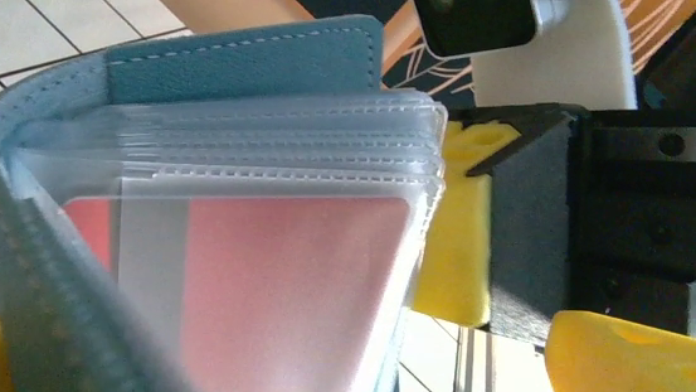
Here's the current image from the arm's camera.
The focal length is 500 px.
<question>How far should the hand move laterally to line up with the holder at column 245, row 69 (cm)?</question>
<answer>left by 1.0 centimeters</answer>
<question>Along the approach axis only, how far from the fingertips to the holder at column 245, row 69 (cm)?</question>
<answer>roughly 2.1 centimeters</answer>
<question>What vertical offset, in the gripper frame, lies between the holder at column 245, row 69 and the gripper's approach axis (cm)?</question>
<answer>up by 4.5 centimeters</answer>
